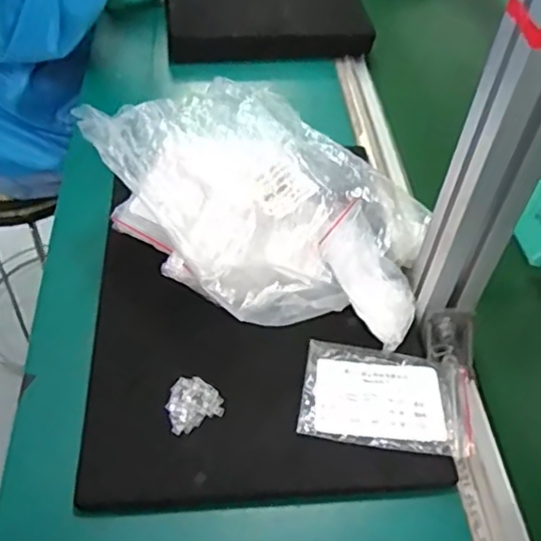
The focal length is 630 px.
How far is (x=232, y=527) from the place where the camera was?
40.0cm

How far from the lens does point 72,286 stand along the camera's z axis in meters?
0.52

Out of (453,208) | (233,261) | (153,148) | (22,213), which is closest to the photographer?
(453,208)

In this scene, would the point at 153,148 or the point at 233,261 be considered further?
the point at 153,148

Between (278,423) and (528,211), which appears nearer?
(278,423)

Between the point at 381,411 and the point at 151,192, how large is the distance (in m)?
0.24

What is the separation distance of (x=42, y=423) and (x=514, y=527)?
12.64 inches

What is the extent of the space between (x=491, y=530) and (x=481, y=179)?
22.6 cm

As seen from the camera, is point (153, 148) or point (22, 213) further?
point (22, 213)

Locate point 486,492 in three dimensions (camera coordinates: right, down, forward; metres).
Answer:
(0.144, 0.148, 0.423)

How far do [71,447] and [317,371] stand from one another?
17.8cm

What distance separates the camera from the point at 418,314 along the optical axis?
489mm

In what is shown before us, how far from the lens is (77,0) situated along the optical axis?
2.254ft

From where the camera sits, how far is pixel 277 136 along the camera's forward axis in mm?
553

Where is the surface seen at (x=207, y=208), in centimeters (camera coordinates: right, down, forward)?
(-5.0, -5.0, 50.0)

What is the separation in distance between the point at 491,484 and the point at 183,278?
0.866 feet

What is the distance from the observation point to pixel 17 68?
2.504ft

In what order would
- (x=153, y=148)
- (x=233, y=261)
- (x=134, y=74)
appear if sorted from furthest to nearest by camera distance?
(x=134, y=74) > (x=153, y=148) > (x=233, y=261)

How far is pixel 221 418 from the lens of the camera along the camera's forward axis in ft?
1.44

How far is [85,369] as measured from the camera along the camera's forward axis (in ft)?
1.51

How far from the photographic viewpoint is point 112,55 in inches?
30.18

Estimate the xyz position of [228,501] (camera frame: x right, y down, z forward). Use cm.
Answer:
(-2.7, 14.8, 40.6)

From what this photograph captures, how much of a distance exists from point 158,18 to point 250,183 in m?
0.42
